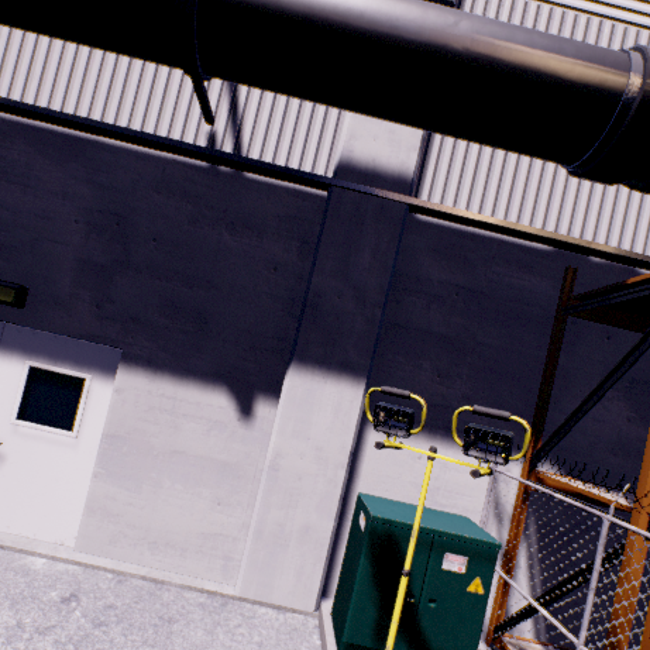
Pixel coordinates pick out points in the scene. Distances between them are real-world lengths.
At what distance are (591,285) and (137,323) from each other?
5.70 metres

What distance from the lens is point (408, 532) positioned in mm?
4211

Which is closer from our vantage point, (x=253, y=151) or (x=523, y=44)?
(x=523, y=44)

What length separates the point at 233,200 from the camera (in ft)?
18.8

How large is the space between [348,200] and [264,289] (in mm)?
1474

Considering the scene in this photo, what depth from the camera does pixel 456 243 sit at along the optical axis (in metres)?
5.88

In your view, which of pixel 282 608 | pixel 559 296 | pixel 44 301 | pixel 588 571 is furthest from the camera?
pixel 559 296

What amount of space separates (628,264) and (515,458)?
4142mm

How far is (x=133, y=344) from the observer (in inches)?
213

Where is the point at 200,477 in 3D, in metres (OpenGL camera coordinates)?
(-1.52, -1.87, -5.27)

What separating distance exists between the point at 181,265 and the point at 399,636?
4.70 m

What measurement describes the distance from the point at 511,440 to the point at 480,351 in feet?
9.00

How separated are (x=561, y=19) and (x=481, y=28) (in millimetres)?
2749

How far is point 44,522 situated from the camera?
513cm

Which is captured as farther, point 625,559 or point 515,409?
point 515,409

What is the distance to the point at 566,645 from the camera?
5.36 m

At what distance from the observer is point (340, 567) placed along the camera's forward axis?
207 inches

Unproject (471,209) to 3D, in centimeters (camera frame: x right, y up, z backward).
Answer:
(183, 142, -595)

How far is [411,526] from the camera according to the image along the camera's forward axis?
420 centimetres

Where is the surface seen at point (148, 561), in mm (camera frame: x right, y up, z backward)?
(-2129, -2864, -5092)

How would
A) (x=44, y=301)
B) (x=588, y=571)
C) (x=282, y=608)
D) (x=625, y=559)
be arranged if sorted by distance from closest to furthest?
(x=625, y=559)
(x=588, y=571)
(x=282, y=608)
(x=44, y=301)

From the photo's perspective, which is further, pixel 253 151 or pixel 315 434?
pixel 253 151

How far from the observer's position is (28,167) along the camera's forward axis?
5.57m
